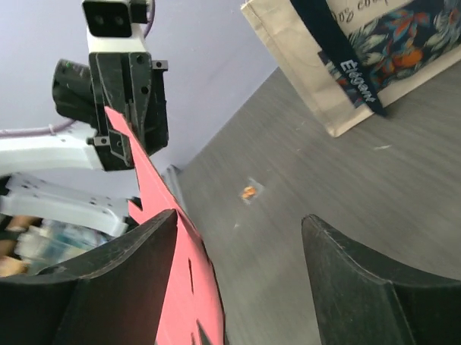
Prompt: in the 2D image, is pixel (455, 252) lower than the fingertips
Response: yep

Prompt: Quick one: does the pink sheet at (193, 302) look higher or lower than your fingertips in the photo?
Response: lower

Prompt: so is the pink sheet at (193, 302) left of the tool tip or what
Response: yep

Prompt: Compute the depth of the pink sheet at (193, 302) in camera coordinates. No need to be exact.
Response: about 19 centimetres

